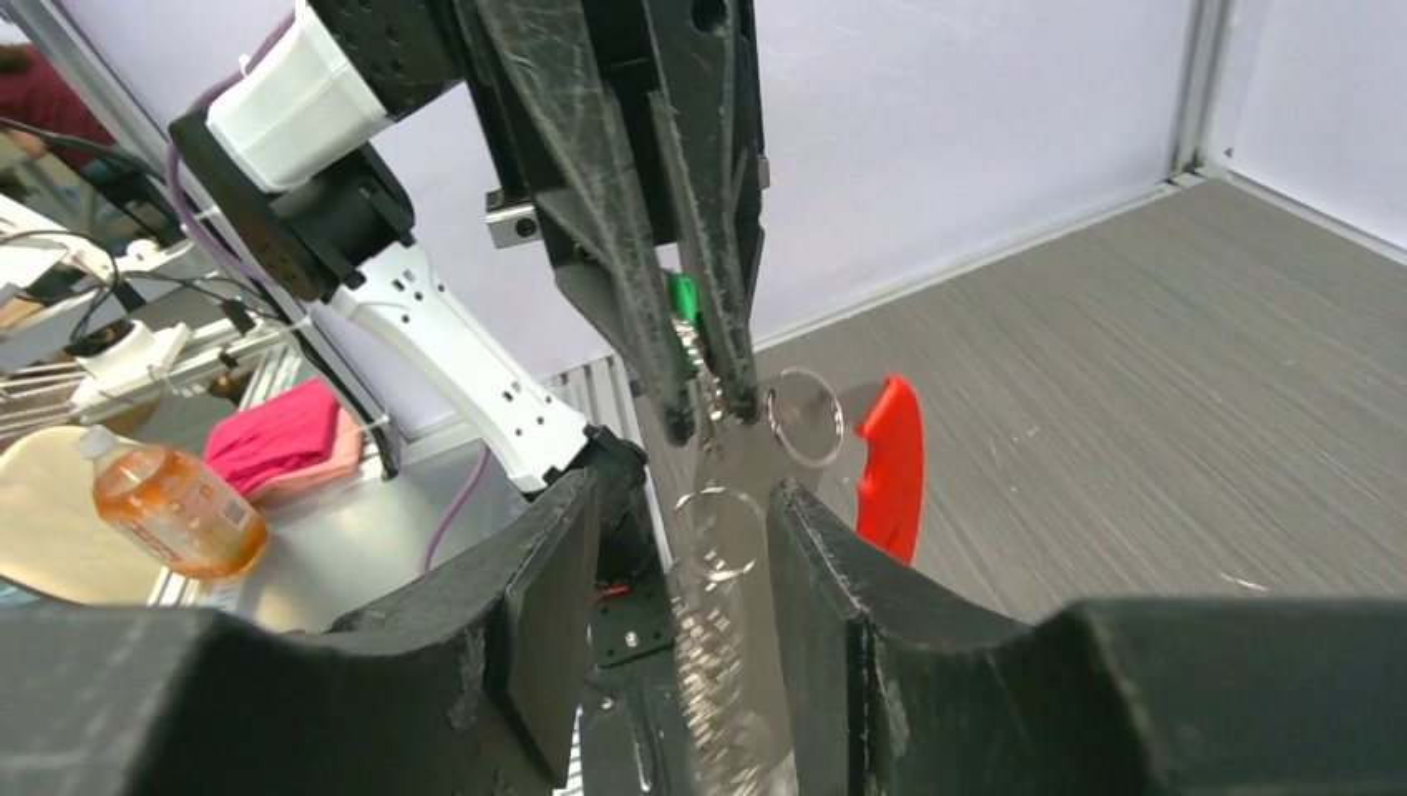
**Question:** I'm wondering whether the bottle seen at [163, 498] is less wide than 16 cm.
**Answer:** Yep

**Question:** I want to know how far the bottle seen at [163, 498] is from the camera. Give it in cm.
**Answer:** 70.1

